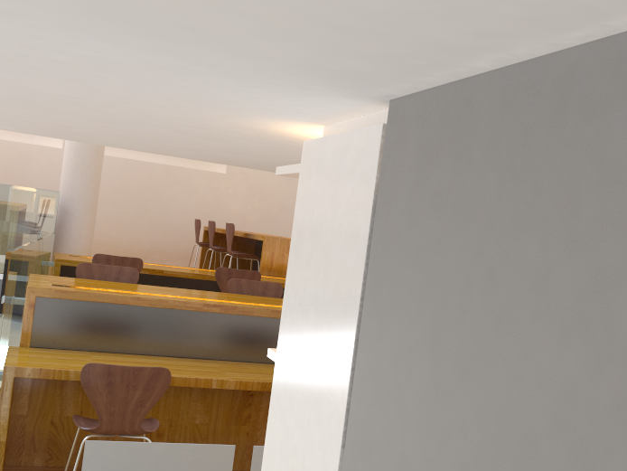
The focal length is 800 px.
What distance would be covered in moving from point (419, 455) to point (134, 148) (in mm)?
1752

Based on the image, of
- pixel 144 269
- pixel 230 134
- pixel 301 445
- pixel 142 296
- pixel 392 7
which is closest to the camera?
pixel 392 7

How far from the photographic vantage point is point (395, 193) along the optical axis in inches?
38.6

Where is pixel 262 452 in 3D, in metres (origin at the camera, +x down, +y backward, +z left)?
(0.70, -2.58, 0.16)

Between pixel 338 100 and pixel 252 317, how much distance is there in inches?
139

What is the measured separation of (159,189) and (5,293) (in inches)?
269

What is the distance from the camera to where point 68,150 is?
8959mm

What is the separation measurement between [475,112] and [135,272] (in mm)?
4581

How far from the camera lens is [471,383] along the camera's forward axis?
758 mm

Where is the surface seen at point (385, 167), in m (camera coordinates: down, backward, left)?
(-0.09, -1.02, -0.09)

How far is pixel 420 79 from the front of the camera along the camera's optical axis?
882mm

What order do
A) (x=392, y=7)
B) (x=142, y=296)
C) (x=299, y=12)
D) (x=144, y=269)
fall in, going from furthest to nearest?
(x=144, y=269)
(x=142, y=296)
(x=299, y=12)
(x=392, y=7)

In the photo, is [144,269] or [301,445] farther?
[144,269]

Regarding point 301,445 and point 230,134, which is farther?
point 230,134

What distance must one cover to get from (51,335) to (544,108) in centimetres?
389

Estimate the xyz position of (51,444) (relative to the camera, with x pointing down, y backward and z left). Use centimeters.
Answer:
(108, -418, 135)

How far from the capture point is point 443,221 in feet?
2.80

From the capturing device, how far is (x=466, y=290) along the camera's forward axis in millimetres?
788

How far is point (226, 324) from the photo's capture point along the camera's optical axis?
14.7ft

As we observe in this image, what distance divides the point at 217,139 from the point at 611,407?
4.46ft

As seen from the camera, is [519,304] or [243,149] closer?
[519,304]

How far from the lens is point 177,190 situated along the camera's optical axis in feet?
36.6

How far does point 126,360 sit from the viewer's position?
4135mm
